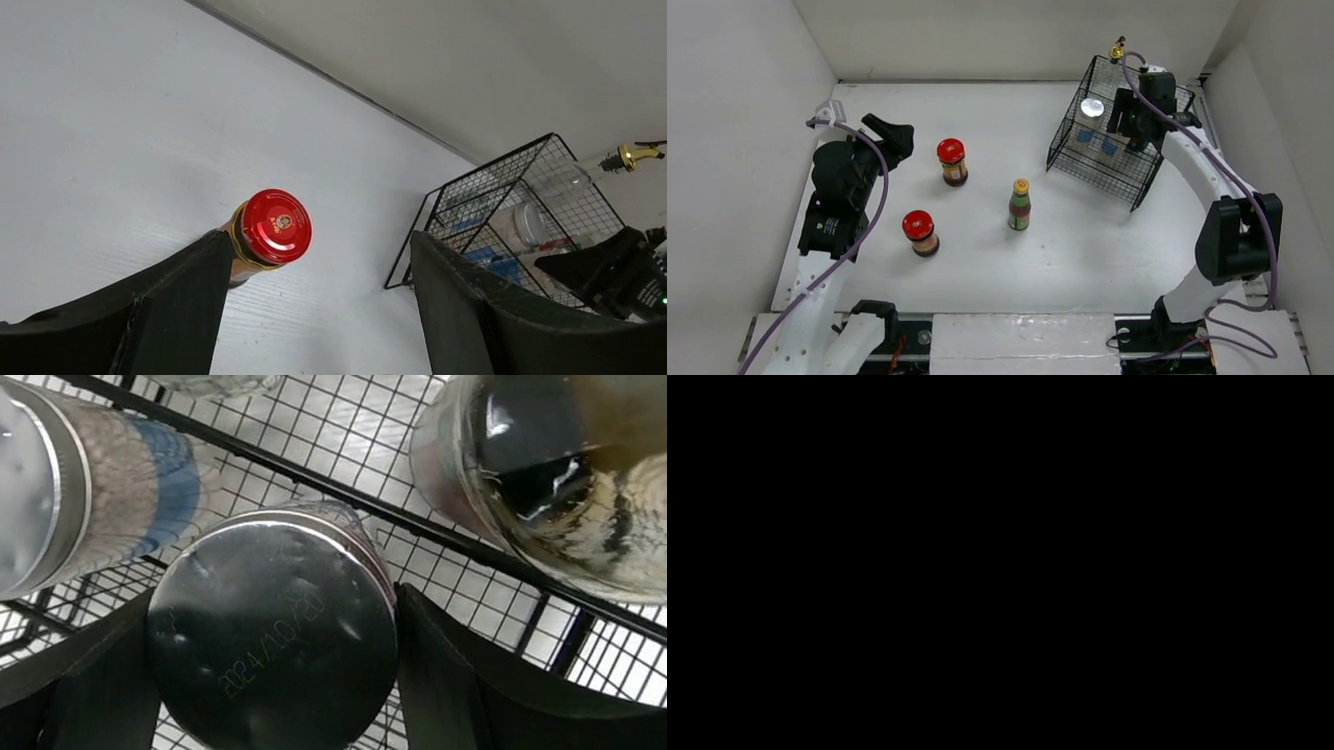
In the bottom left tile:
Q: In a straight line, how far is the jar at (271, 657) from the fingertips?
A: 3.5 cm.
